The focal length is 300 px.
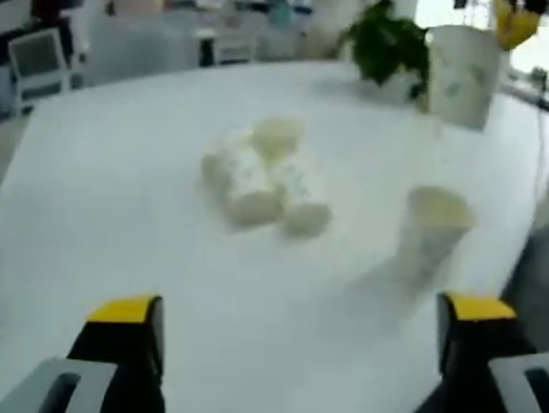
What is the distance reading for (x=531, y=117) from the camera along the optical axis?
101.3 centimetres

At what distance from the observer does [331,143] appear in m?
0.567

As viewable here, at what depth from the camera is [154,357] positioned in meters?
0.083

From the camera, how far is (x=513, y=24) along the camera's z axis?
15.3cm

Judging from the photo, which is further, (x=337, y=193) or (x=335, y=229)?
(x=337, y=193)

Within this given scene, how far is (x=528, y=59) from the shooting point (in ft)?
10.002

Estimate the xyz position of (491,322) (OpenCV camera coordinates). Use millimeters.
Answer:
(75, 44, 80)

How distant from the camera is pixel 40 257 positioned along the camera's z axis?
10.86 inches

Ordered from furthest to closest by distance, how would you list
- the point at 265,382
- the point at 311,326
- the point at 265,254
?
the point at 265,254 > the point at 311,326 > the point at 265,382

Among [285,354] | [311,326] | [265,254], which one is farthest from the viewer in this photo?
[265,254]

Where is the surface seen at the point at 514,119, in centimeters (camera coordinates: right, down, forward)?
(100.7, -33.2, 92.0)

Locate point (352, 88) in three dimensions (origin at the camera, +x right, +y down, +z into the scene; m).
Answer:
(0.276, -0.413, 0.974)

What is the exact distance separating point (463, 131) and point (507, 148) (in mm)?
142

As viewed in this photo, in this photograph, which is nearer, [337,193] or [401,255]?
[401,255]

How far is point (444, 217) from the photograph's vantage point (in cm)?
24.2

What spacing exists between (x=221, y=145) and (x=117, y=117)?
40.6 cm

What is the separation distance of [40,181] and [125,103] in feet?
1.333

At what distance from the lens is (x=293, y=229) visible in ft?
1.152

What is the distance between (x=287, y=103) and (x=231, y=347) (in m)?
0.663

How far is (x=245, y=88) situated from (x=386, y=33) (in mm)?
459

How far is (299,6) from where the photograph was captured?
4326 mm

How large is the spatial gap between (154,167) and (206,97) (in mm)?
392

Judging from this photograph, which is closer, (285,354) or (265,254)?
(285,354)
